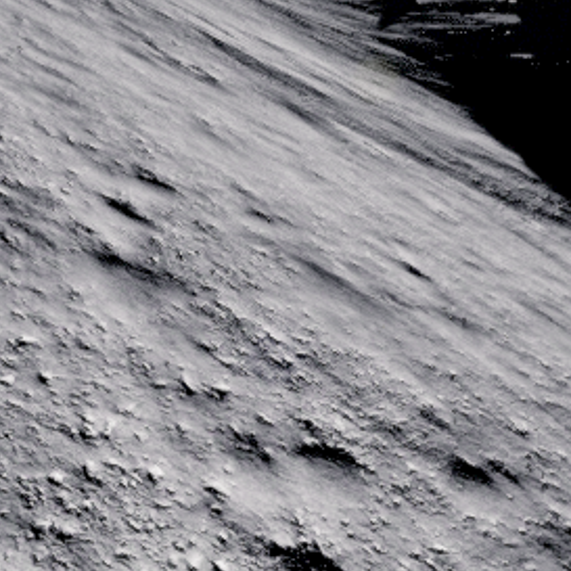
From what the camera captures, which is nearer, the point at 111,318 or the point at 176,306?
the point at 111,318

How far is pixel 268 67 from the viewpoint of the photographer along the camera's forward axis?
805 inches

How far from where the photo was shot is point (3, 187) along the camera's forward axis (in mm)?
6036

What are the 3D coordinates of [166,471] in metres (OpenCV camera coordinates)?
(-0.65, 1.02, 4.02)

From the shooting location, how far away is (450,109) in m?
29.4

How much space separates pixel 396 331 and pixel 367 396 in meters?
1.55

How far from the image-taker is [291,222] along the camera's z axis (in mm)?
8619

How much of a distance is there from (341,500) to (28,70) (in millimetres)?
7523

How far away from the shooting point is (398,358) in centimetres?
661

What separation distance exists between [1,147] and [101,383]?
345 centimetres

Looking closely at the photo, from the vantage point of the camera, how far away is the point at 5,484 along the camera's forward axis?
3.49 meters

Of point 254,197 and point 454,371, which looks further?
point 254,197

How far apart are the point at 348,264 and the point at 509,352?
7.26 ft

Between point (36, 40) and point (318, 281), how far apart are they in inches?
267

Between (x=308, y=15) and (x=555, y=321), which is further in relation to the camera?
(x=308, y=15)

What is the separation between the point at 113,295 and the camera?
17.5 ft

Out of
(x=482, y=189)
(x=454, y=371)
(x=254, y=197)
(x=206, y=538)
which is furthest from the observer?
(x=482, y=189)

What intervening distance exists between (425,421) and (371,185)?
24.2 feet

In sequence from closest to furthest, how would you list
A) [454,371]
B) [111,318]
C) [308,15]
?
[111,318] < [454,371] < [308,15]

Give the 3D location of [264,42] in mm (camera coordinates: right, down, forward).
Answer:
(-785, -9796, 25842)

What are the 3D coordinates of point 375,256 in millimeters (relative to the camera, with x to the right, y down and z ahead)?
(1238, -440, 8964)

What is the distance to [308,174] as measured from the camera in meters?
11.1

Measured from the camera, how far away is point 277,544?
12.9ft
